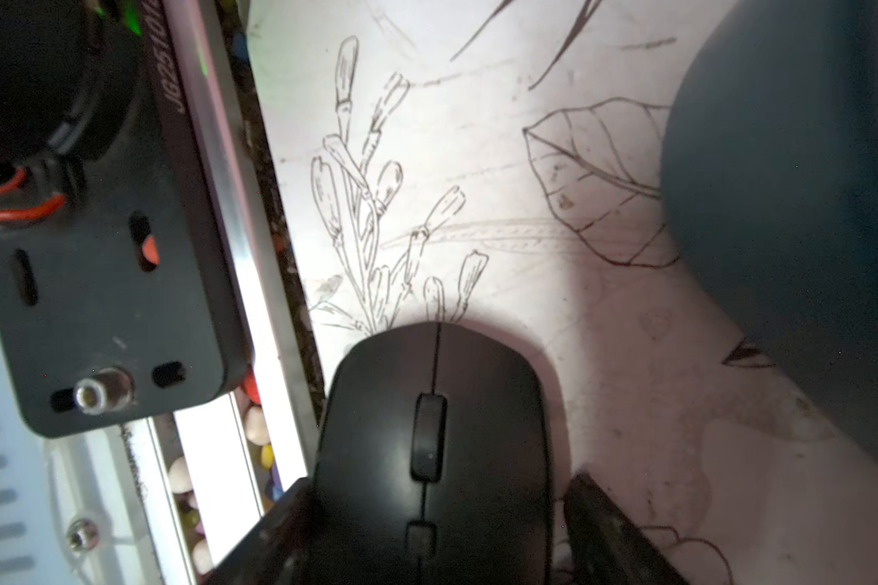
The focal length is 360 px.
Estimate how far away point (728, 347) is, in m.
0.092
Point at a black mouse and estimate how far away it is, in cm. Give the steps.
Position in the image: (432, 520)
Endpoints: (314, 470), (550, 470)
Size in the image = 550 - 314 = 236 px
True size ~ 5.6 cm
Distance = focal length * true size / size in the image = 360 * 5.6 / 236 = 8.5 cm
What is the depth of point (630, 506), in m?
0.098
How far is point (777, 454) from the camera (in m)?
0.093
